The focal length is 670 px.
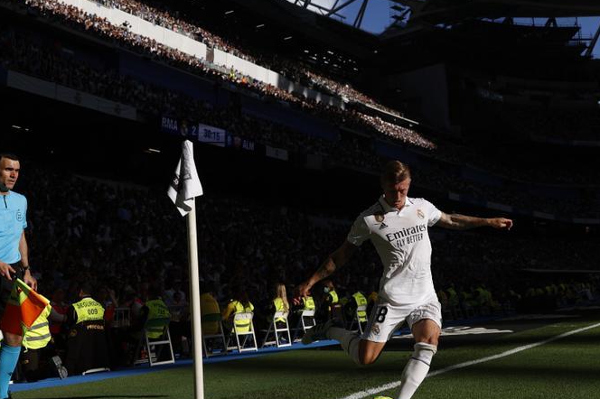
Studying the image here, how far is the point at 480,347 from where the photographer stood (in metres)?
11.6

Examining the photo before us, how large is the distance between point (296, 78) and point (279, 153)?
1553 centimetres

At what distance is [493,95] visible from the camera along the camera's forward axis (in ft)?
184

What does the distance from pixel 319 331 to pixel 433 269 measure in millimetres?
29411

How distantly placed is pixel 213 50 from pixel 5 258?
104 feet

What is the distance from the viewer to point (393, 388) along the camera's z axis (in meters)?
6.66

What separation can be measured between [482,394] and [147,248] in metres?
16.8

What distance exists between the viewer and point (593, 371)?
7.59 metres

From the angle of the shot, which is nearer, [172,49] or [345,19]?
[172,49]

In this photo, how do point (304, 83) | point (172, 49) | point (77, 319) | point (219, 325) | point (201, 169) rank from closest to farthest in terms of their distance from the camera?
1. point (77, 319)
2. point (219, 325)
3. point (201, 169)
4. point (172, 49)
5. point (304, 83)

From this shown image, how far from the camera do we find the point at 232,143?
2445 cm

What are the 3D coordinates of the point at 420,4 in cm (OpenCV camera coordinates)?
(833, -1357, 4466)

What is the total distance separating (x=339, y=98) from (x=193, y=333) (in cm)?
3909

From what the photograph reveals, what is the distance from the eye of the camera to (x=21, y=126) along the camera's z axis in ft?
72.4

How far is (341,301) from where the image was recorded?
19484 mm

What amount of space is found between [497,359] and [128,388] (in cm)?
488

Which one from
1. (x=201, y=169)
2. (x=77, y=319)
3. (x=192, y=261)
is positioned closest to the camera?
(x=192, y=261)

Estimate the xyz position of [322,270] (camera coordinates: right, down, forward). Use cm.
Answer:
(18, 54, 521)

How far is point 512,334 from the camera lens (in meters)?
14.2

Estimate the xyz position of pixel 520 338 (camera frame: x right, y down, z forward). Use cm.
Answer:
(431, 274, 1282)

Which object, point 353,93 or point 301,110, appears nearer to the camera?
point 301,110

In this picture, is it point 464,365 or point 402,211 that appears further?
point 464,365

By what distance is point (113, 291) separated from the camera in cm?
1450
